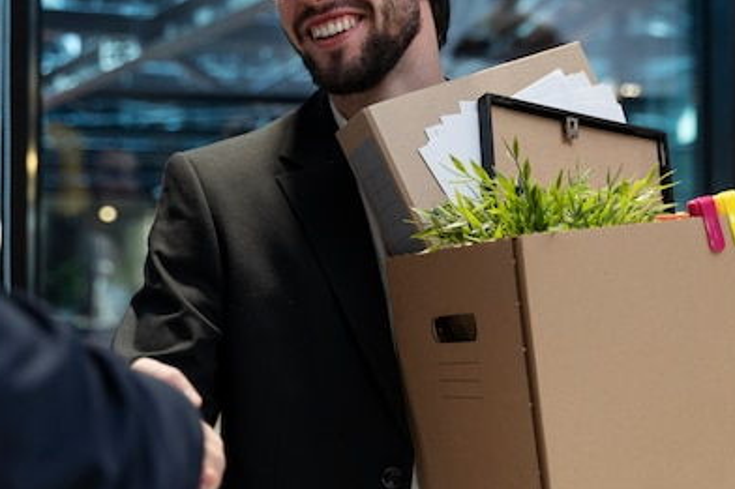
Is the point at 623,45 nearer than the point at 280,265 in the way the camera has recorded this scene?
No

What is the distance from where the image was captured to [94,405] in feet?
2.19

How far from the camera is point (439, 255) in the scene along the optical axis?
1.19m

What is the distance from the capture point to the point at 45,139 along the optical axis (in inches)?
117

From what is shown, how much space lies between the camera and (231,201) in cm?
150

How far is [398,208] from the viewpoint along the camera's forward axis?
4.31 ft

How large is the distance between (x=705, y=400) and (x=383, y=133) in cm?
44

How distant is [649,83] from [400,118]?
206 centimetres

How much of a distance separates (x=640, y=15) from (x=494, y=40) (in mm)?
419

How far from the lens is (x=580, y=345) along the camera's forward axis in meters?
1.11

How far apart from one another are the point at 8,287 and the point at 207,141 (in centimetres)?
63

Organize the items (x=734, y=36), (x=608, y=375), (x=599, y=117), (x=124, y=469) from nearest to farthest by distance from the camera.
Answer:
(x=124, y=469)
(x=608, y=375)
(x=599, y=117)
(x=734, y=36)

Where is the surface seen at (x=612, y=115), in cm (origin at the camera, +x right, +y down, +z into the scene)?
(29, -15, 140)

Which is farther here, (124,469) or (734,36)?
(734,36)

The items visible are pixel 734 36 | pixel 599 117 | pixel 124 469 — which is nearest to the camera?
pixel 124 469

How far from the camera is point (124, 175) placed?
3.04 metres

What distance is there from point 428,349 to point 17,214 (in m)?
1.81

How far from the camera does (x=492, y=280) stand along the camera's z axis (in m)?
1.12

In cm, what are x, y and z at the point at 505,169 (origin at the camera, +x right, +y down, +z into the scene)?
(15, -8, 128)

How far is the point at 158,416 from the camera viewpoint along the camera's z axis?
2.38ft

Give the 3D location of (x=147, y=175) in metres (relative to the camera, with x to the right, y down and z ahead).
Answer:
(-0.57, -0.18, 3.04)

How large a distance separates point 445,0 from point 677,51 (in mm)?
1645

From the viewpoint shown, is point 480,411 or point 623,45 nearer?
point 480,411
